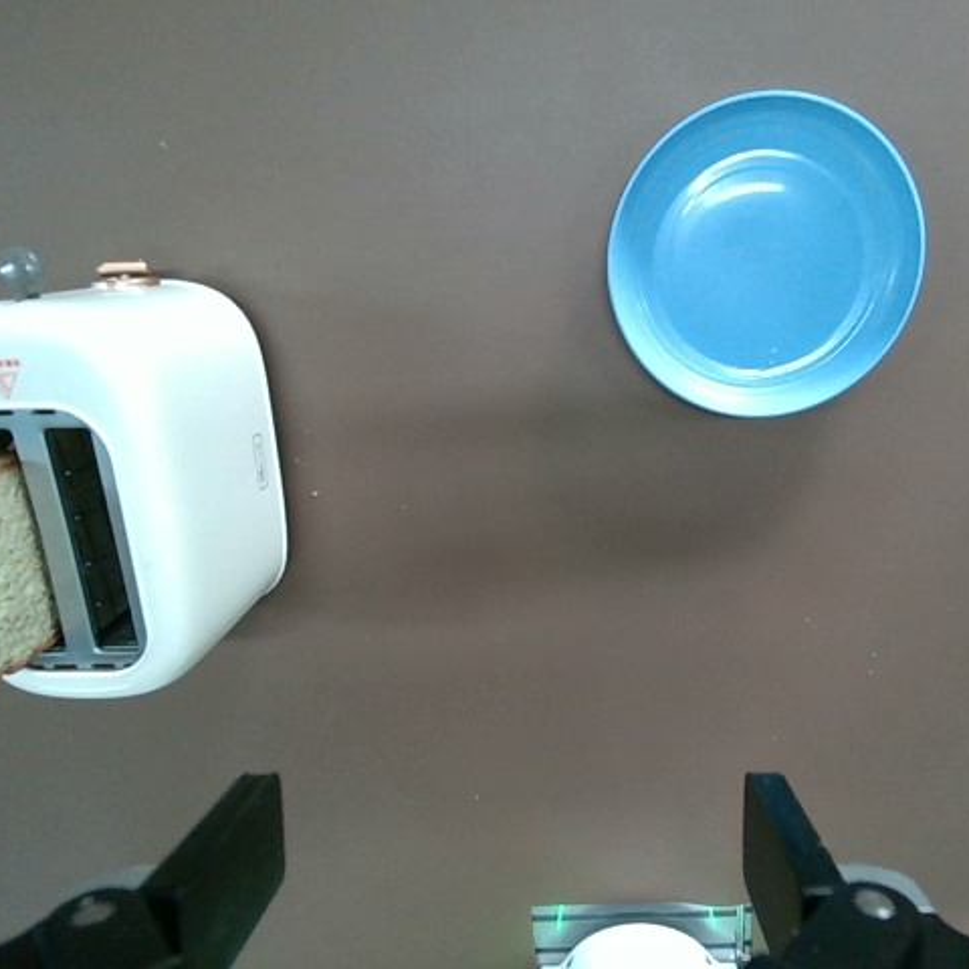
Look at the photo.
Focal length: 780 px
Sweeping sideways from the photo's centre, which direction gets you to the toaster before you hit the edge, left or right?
left
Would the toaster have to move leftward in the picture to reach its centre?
no
